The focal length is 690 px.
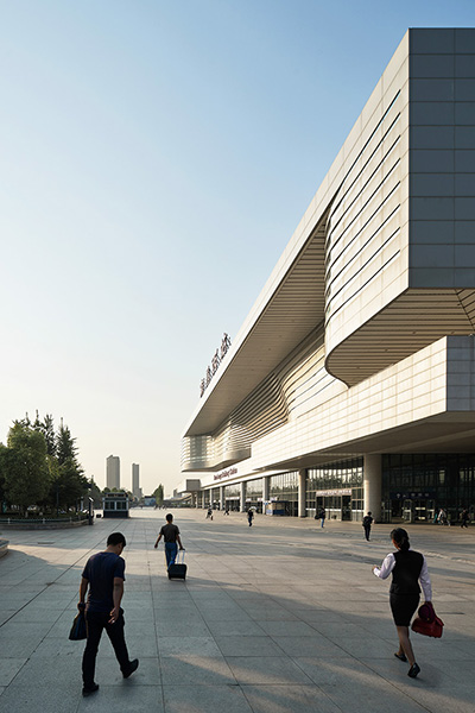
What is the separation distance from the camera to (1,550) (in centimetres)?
2109

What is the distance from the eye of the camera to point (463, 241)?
1081 inches

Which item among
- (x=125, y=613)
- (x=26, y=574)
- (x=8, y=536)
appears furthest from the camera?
(x=8, y=536)

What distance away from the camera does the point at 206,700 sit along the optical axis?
21.1ft

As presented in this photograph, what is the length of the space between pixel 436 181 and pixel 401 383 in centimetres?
900

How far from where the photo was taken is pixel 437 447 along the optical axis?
149 ft

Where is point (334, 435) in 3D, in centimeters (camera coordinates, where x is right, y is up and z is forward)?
(615, -502, 4375)

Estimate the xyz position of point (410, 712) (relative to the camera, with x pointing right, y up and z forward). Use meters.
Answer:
(1.55, -3.20, 6.18)

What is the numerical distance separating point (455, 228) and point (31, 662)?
2405cm

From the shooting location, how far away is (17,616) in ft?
35.4

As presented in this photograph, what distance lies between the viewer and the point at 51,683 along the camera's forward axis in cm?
698

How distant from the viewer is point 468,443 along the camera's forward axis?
139 ft

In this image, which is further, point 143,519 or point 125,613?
point 143,519

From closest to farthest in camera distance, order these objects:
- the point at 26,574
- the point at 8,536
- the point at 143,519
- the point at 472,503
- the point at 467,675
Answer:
the point at 467,675, the point at 26,574, the point at 8,536, the point at 472,503, the point at 143,519

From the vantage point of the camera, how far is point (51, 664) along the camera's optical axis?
7.76 meters

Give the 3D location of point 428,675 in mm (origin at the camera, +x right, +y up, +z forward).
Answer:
(2081, -3481, 7512)

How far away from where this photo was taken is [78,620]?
6.84 meters

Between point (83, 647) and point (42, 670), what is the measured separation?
4.34ft

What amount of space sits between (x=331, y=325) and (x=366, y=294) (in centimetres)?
620

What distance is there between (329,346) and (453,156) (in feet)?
42.6

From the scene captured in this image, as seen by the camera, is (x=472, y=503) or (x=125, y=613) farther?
(x=472, y=503)

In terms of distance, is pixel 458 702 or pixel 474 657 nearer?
pixel 458 702

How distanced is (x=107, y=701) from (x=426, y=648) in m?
4.50
